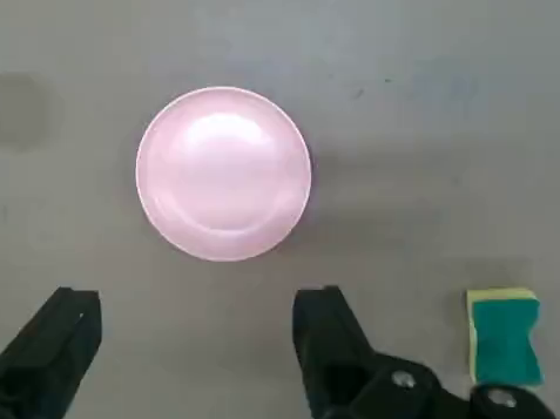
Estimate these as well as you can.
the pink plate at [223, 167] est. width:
20 cm
